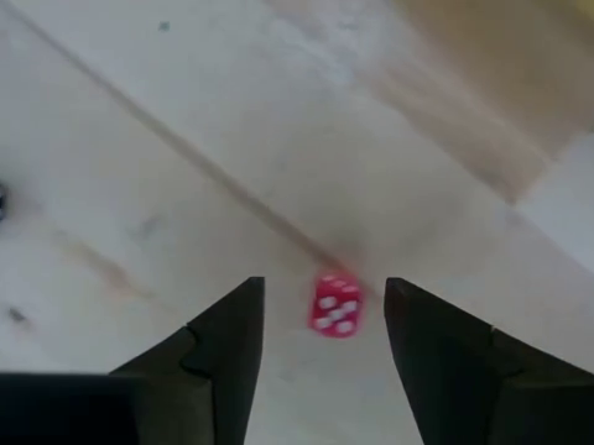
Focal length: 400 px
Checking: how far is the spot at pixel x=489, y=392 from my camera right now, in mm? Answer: 61mm
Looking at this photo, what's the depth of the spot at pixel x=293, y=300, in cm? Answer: 12.4cm
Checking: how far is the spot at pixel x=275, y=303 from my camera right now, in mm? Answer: 124mm
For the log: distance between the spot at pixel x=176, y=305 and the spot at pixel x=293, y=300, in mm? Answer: 37mm
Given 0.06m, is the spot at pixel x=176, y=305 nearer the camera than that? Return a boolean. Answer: False
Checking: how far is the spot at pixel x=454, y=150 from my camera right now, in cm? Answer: 11.5cm
